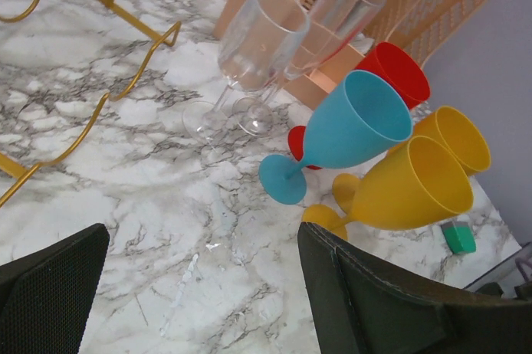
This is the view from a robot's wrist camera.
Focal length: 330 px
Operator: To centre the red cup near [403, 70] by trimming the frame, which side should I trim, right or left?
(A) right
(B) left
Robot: B
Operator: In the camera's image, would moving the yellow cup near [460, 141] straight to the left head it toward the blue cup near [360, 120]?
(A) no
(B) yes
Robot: B
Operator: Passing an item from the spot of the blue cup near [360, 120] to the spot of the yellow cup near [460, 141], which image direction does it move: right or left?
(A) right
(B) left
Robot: A
